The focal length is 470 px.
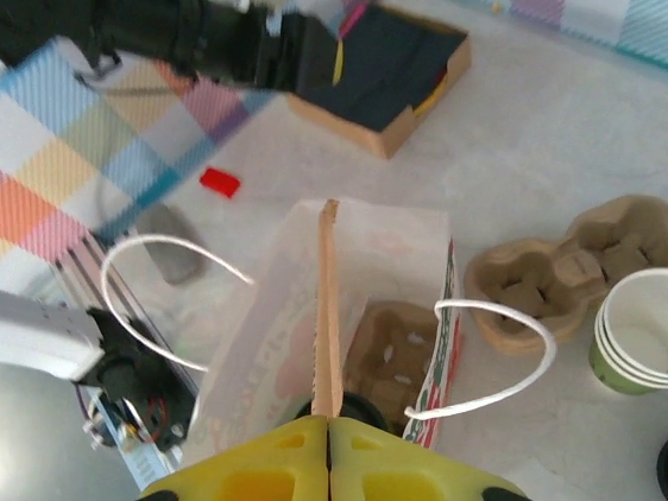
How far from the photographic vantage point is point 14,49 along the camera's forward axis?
0.904 ft

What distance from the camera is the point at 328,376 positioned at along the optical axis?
0.117 m

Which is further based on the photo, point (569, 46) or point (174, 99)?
point (174, 99)

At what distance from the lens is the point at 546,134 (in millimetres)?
627

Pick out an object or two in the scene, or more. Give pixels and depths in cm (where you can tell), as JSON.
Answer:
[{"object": "thin brown wooden stick", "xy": [327, 312]}, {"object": "brown cardboard cup tray", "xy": [398, 353], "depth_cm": 54.5}, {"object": "white paper bag", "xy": [258, 350], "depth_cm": 35.9}]

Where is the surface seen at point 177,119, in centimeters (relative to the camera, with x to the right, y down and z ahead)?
(-26.3, -22.1, 78.3)

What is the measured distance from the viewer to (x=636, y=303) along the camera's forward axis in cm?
41.6

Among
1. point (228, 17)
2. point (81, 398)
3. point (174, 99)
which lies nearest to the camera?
point (228, 17)

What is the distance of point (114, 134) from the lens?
0.722m

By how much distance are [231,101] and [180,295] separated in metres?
0.368

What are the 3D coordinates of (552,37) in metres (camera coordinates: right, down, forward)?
(0.321, -0.314, 0.702)

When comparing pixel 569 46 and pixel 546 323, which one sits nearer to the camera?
pixel 546 323

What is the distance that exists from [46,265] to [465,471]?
2.869 feet

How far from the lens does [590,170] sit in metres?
0.586

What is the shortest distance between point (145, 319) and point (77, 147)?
28.0 centimetres

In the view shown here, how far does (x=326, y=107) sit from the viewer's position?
69.2 cm

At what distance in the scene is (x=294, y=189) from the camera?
0.708 metres

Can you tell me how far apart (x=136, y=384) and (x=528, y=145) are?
0.583 m
